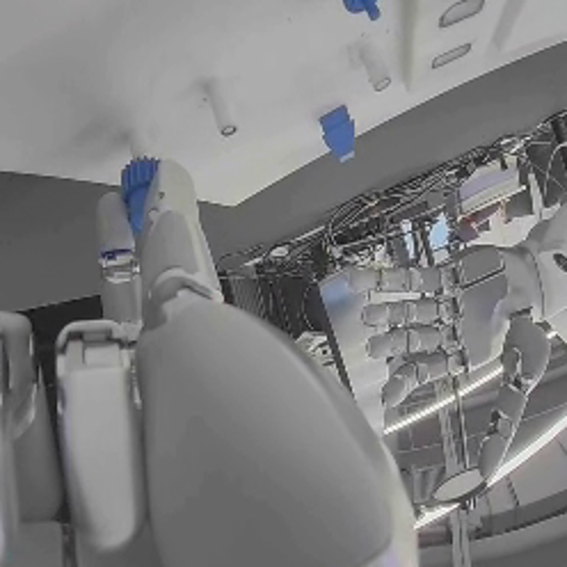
What is the depth separation between the surface at column 40, row 122 and the surface at column 449, row 40, the farther of the two? Use centimetres. Roughly is fine. 5 cm
distance from camera to the surface at column 334, row 218? Use centimetres. Roughly is fine. 57 cm
How far does the surface at column 1, row 156 lie from the point of view of this shot? Use centimetres. Roughly is fine. 8 cm
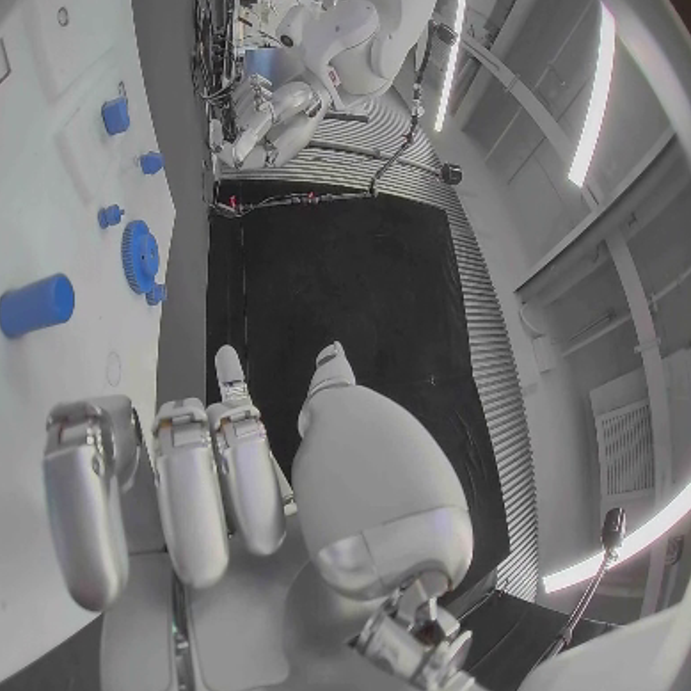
distance from camera to the surface at column 476, row 533? Use centimetres. Roughly is fine. 99 cm
How far does the surface at column 150, row 391 lie from the point of view of this shot? Use centimetres. Roughly is fine. 20 cm
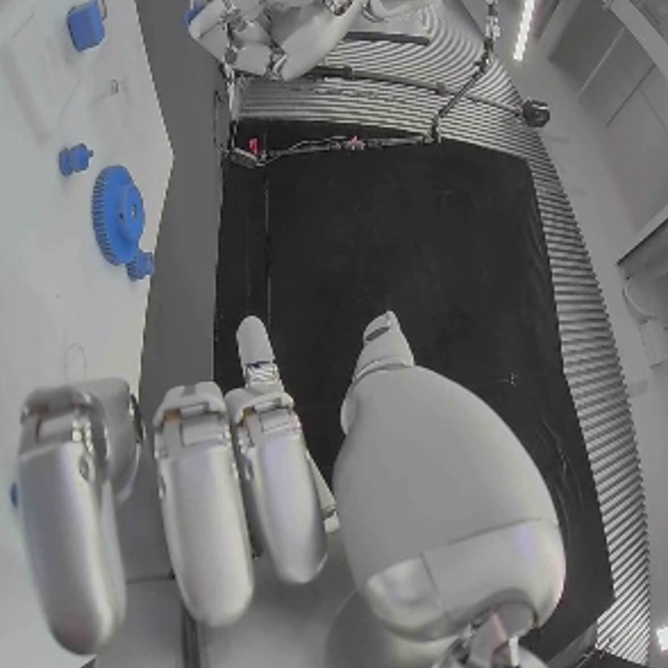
distance from camera to the surface at column 610, row 246? Use centimetres. Roughly is fine. 138 cm
How far does the surface at column 287, row 107 lie from the point of view of this shot? Use centimetres. Roughly is fine. 104 cm
